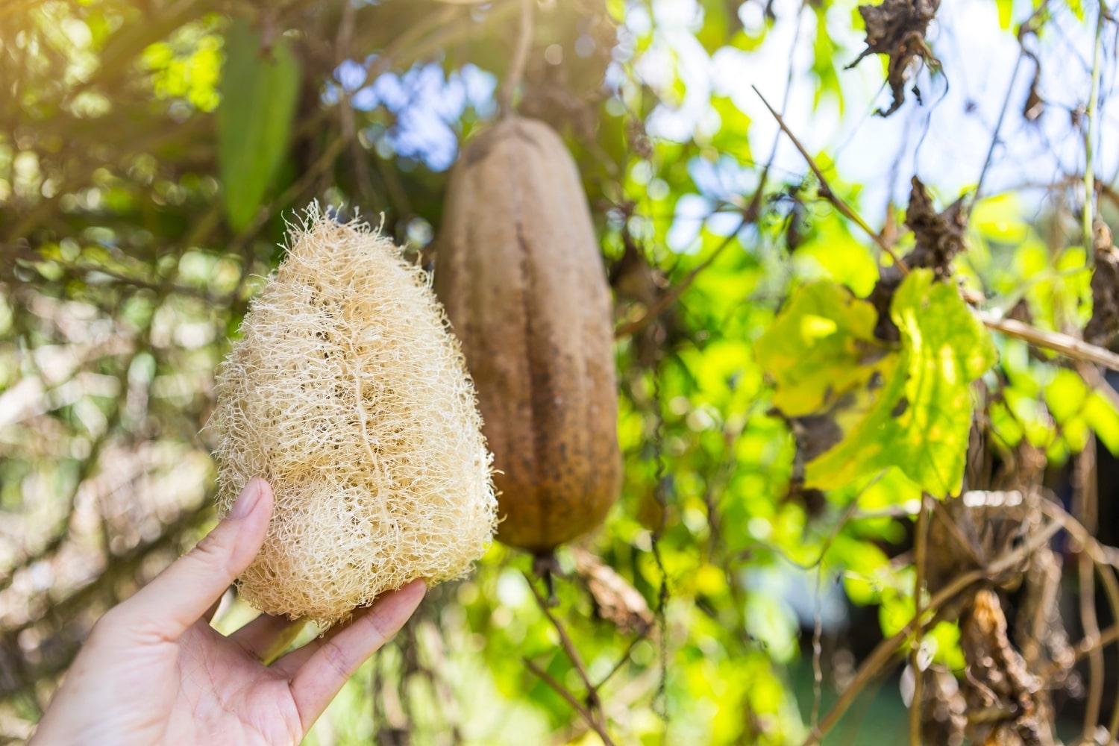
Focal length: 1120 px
When the loofah sponge and the brown gourd skin located at column 533, row 329 are compared by distance to the camera, the closer is the loofah sponge.
The camera's distance to the dry brown branch located at column 832, row 194 comes out to 49.4 centimetres.
From where the picture was taken, the green leaf located at column 917, row 397 is about 47.1 centimetres away.
Seen from the camera, the spot at pixel column 512, row 348 lies at a depth of 52.5 centimetres.
Between the spot at pixel column 702, row 356 and the spot at pixel column 274, row 591, the one more in the foreground is the spot at pixel column 274, row 591.
Along the camera's viewing axis, the spot at pixel column 151, row 605 is 40.0 centimetres out.
